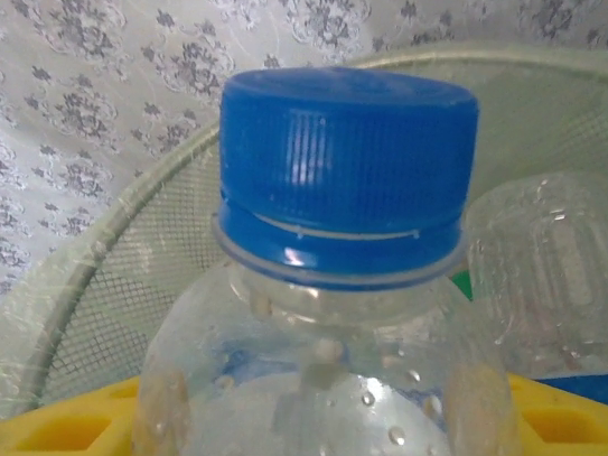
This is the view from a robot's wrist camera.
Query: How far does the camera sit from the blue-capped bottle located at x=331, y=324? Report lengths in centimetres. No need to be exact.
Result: I'd say 8 centimetres.
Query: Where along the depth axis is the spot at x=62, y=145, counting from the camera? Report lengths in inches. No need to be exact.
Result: 16 inches, roughly.
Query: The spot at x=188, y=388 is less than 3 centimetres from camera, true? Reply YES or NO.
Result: NO
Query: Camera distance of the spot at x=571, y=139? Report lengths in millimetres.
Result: Approximately 172 millimetres.
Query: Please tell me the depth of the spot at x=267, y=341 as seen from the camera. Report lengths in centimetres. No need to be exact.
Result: Approximately 7 centimetres.
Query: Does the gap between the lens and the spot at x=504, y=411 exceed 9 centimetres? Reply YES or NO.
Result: NO
